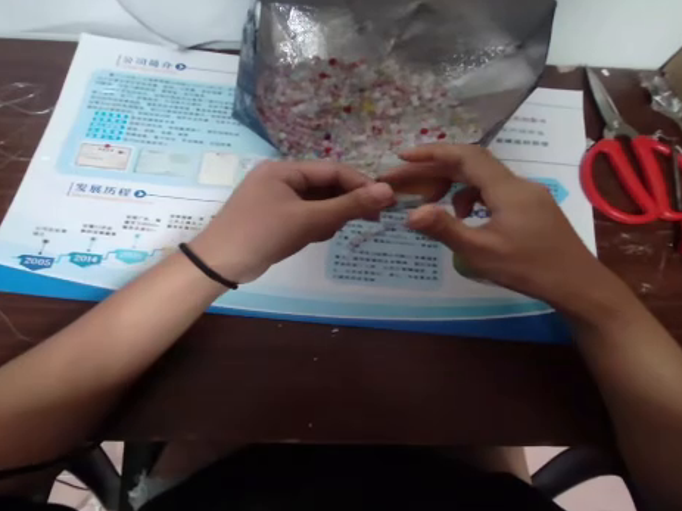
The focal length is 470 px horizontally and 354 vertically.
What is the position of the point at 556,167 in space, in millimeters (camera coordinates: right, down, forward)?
(170, -93, 386)

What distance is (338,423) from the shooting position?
1.326ft

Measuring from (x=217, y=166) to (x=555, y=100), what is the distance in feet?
0.953

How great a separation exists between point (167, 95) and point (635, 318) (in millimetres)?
376

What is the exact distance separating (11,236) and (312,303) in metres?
0.217

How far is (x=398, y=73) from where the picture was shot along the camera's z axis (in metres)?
0.379

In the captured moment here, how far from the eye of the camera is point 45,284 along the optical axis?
0.302 metres

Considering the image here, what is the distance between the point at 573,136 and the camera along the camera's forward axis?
39.6 cm

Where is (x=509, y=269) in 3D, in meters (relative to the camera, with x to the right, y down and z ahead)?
(0.086, 0.010, 0.248)

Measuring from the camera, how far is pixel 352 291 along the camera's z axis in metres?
0.322

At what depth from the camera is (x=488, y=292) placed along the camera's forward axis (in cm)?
32.9

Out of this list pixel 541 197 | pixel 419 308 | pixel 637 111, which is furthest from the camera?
pixel 637 111

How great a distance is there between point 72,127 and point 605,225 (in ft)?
1.371

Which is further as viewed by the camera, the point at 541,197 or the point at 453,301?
the point at 453,301

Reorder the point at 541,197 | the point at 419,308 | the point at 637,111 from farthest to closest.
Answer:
the point at 637,111, the point at 419,308, the point at 541,197

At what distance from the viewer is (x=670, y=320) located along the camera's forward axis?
1.151 feet

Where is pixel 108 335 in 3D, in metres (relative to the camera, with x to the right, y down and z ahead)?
(-0.118, 0.054, 0.231)

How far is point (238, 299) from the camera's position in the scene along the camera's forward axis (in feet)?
1.007

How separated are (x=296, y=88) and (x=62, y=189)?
20.6 cm

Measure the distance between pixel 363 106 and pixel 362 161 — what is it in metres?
0.061

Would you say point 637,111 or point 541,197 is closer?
point 541,197

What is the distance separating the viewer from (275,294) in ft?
1.034
